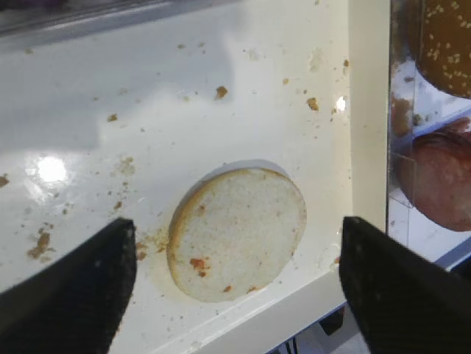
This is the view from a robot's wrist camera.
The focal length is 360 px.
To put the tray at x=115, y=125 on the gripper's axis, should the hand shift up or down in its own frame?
up
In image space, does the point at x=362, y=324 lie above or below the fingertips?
below
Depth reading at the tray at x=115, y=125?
17.3 cm
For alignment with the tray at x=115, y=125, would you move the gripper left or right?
left
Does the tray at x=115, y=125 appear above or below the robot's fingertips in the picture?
above
